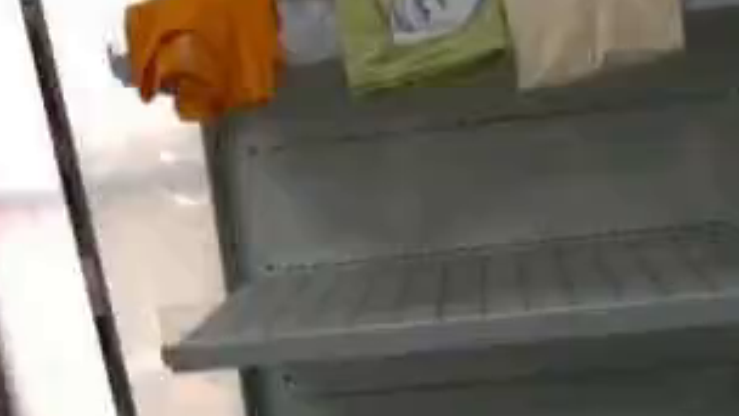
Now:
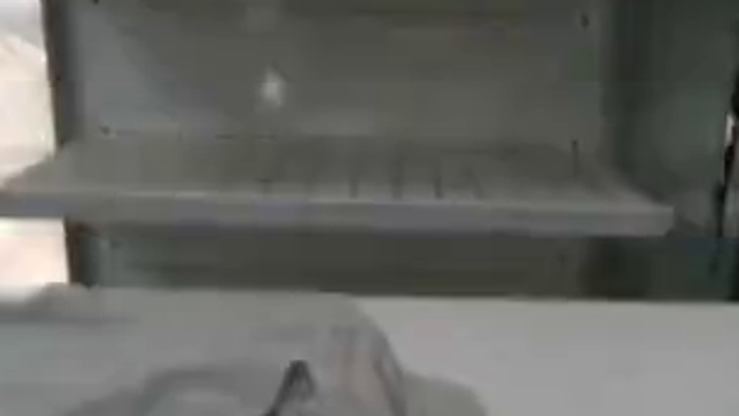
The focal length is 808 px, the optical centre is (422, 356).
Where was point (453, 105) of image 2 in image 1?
[613, 198]
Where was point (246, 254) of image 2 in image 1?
[417, 373]
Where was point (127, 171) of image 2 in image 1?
[302, 309]
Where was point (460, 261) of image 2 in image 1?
[639, 355]
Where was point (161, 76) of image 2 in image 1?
[320, 211]
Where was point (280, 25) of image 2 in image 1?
[431, 146]
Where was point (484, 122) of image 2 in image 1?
[648, 210]
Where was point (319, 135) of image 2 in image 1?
[479, 246]
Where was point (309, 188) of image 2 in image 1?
[487, 305]
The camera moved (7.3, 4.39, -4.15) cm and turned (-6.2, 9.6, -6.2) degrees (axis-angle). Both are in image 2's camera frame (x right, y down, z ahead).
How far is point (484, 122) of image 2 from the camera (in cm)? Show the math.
In image 1: (648, 210)
Lens distortion: small
With the camera's turn undone = (648, 210) rotated by (6.2, -9.6, 6.2) degrees = (530, 142)
Disparity in x = 530 - 484 = 46 px
Pixels from centre = 530 - 422 = 108 px
Depth = (focal length * move right - pixels from centre * move ahead) / disparity = (808 * 7.3 - 108 * (-4.15)) / 46 = (5898.4 - (-448.2)) / 46 = 6346.6 / 46 = 138.0 cm
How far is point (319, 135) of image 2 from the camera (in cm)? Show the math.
In image 1: (479, 246)
Lens distortion: small
With the camera's turn undone = (479, 246) rotated by (6.2, -9.6, 6.2) degrees = (360, 155)
Disparity in x = 360 - 319 = 41 px
Pixels from centre = 360 - 422 = -62 px
Depth = (focal length * move right - pixels from centre * move ahead) / disparity = (808 * 7.3 - (-62) * (-4.15)) / 41 = (5898.4 - 257.3) / 41 = 5641.1 / 41 = 137.6 cm
